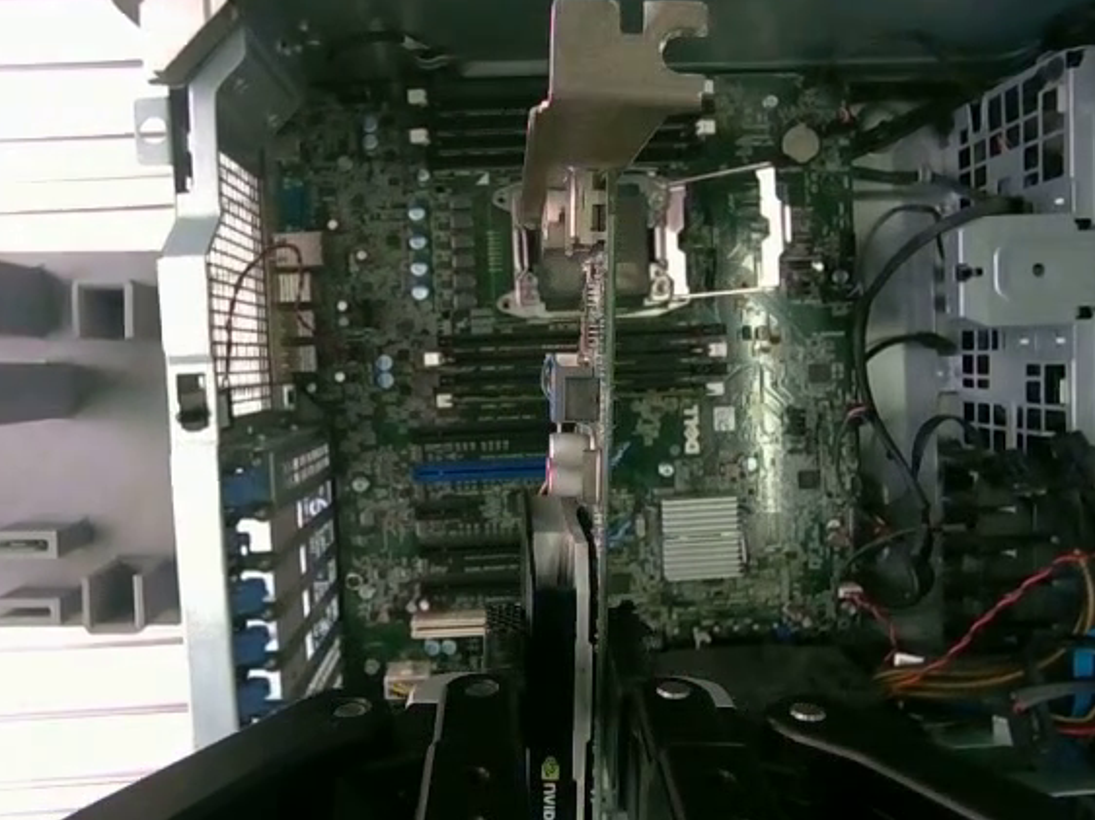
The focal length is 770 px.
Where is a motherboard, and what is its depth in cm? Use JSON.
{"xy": [731, 456], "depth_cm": 41.6}
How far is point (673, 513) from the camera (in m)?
0.412
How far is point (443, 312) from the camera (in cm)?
40.8
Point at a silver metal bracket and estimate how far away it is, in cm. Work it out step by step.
Location: (1025, 269)
Opposite edges: (1049, 215), (1049, 324)
Apparent size = 324 - 215 = 109 px
True size ≈ 4.8 cm
Depth = focal length * true size / apparent size = 770 * 4.8 / 109 = 33.9 cm
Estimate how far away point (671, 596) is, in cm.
41.8
